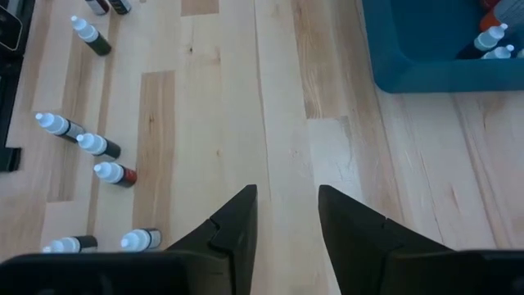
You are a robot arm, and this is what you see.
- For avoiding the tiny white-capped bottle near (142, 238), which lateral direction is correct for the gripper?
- Right
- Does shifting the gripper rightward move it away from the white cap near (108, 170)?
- Yes
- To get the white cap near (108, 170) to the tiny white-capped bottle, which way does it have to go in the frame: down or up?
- Down
